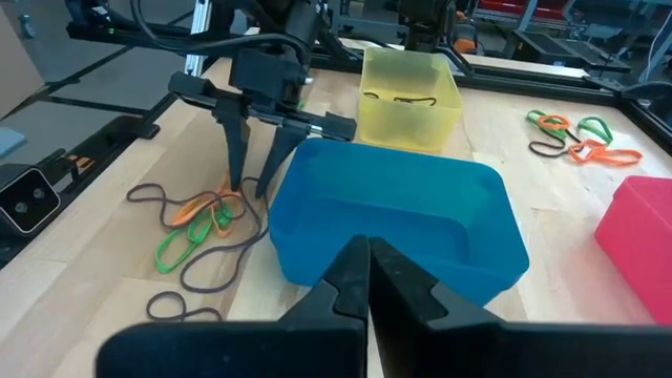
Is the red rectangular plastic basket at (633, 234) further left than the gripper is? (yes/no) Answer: No.
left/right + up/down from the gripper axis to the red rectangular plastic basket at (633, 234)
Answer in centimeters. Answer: 25.6 cm to the right, 8.8 cm down.
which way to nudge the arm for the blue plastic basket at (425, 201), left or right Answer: Right.
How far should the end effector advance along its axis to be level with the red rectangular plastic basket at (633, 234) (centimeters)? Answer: 17.6 cm.
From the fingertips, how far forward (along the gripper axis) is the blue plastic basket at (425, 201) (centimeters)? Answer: 22.1 cm.
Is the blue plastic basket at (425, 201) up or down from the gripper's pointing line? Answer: Down.
